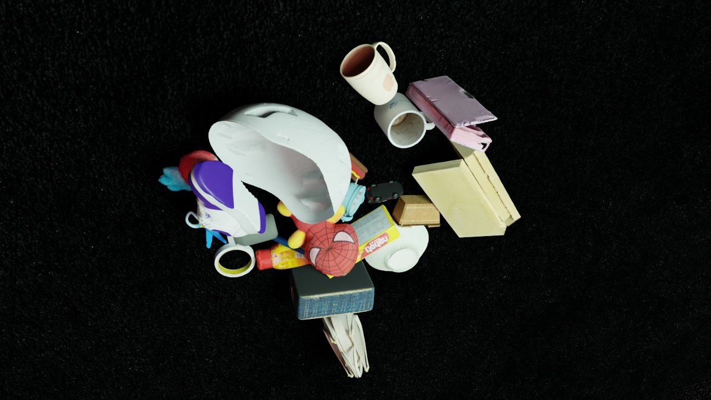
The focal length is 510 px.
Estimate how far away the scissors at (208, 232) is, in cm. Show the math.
Opposite edges: (187, 213), (227, 242)
Real size parallel to the image plane ≈ 11.1 cm
Apparent size = √((227 − 187)² + (242 − 213)²) = 49 px
Depth = focal length × real size ÷ apparent size = 510 × 11.1 ÷ 49 = 115.5 cm
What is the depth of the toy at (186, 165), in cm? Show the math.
Opposite edges: (204, 150), (169, 189)
Real size parallel to the image plane ≈ 10.7 cm
Apparent size = √((204 − 169)² + (189 − 150)²) = 52 px
Depth = focal length × real size ÷ apparent size = 510 × 10.7 ÷ 52 = 104.9 cm
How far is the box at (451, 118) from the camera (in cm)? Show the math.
Opposite edges: (410, 82), (487, 148)
Real size parallel to the image plane ≈ 19.8 cm
Apparent size = √((487 − 410)² + (148 − 82)²) = 101 px
Depth = focal length × real size ÷ apparent size = 510 × 19.8 ÷ 101 = 100.0 cm
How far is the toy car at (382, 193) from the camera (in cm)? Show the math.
Opposite edges: (365, 196), (403, 189)
Real size parallel to the image plane ≈ 9.0 cm
Apparent size = √((403 − 365)² + (196 − 189)²) = 39 px
Depth = focal length × real size ÷ apparent size = 510 × 9.0 ÷ 39 = 117.7 cm
